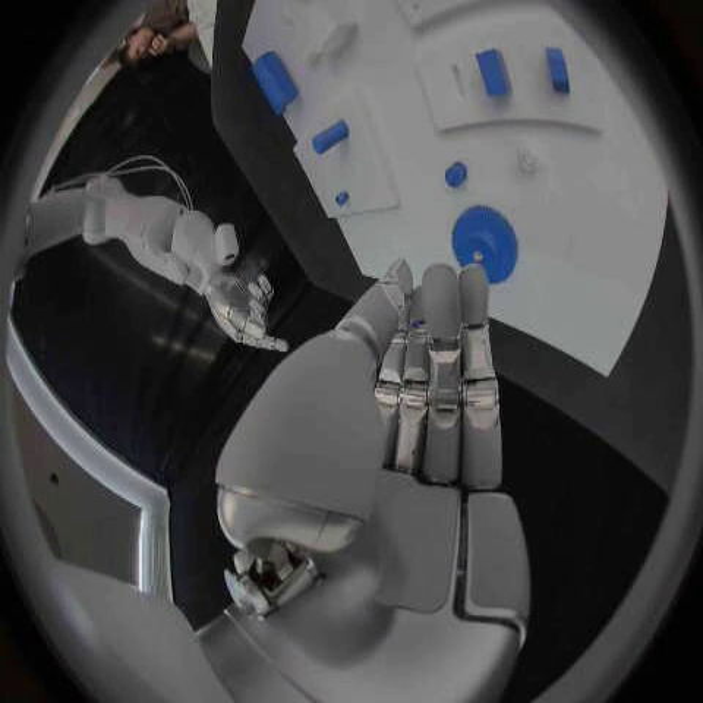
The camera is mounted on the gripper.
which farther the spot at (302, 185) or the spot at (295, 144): the spot at (302, 185)
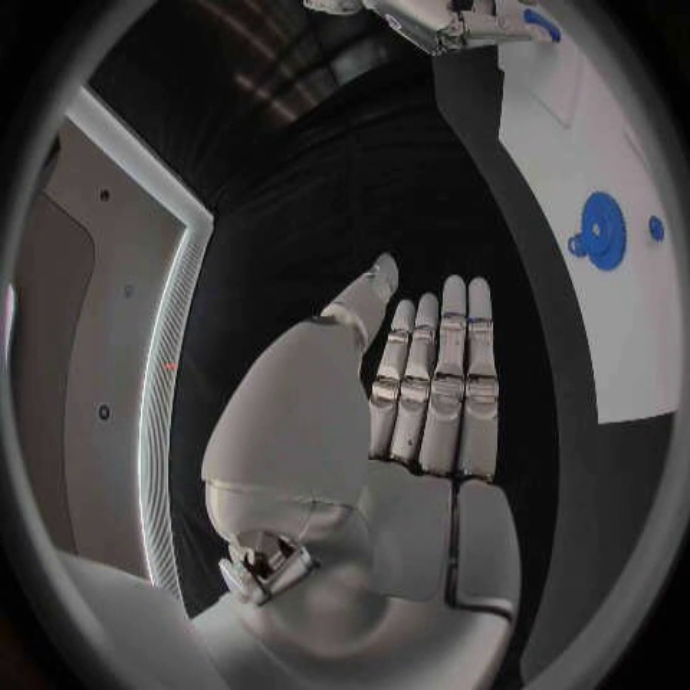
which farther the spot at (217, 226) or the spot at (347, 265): the spot at (217, 226)
